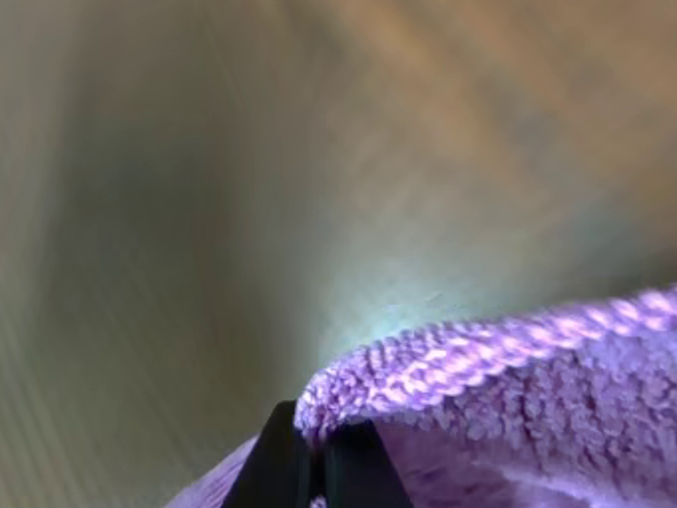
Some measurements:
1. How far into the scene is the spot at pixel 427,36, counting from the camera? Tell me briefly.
It's 0.140 m away.
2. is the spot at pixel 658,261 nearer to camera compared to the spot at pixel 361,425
No.
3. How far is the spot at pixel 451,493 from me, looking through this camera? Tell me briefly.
About 0.108 m.
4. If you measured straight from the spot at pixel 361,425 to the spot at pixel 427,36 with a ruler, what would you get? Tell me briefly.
About 0.089 m apart.
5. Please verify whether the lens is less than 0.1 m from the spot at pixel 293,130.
No.
